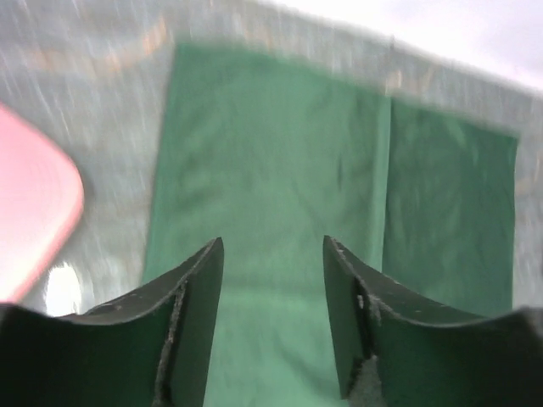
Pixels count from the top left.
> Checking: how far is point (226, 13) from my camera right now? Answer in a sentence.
Along the camera's viewing axis, point (226, 13) is 32.9cm out.
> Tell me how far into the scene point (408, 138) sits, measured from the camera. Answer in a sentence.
The z-distance from the camera to point (408, 138) is 40.8cm.
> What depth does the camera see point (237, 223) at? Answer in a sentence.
From the lens, point (237, 223) is about 31.6cm away.
